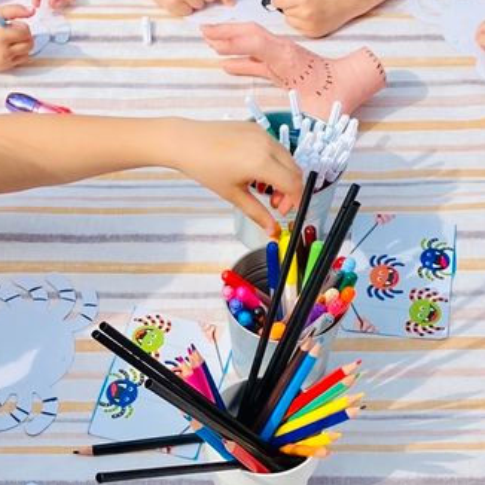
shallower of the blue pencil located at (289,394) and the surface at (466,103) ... The blue pencil located at (289,394)
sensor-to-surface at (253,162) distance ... 185 cm
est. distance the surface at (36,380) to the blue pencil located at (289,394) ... 31 cm
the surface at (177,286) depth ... 195 cm
